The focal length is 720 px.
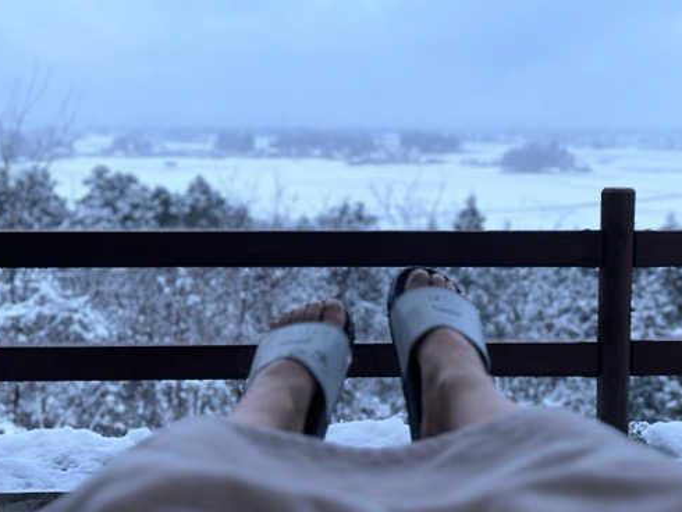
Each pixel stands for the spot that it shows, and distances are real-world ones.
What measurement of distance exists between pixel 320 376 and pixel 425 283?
23.8 inches

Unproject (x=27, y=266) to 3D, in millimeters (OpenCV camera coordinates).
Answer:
(-968, 32, 2342)

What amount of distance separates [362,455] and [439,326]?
2.46 feet

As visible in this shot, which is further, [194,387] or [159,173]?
[159,173]

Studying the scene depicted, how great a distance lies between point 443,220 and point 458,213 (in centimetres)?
31

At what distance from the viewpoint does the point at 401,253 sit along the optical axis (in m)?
2.22

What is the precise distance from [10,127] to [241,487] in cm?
956

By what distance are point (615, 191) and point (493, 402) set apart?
1.24 meters

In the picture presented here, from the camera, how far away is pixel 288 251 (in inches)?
88.3

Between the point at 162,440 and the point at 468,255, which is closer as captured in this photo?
the point at 162,440

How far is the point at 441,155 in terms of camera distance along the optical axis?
1337 cm

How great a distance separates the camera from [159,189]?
11.0 m

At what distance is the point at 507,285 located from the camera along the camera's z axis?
32.7ft

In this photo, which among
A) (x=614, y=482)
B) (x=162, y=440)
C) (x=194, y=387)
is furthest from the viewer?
(x=194, y=387)

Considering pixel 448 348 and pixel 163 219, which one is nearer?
pixel 448 348

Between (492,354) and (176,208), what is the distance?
9.17 m

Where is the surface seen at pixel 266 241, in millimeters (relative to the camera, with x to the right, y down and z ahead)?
(-225, -45, 2247)

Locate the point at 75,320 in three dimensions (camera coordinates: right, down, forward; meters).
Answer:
(-2.90, 0.71, 8.26)

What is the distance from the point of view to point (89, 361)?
2339 mm

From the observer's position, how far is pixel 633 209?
2.15 meters

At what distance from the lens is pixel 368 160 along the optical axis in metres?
13.4

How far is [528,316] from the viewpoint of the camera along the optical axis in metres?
9.76

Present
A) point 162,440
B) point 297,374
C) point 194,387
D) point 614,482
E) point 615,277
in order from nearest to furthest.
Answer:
point 614,482
point 162,440
point 297,374
point 615,277
point 194,387
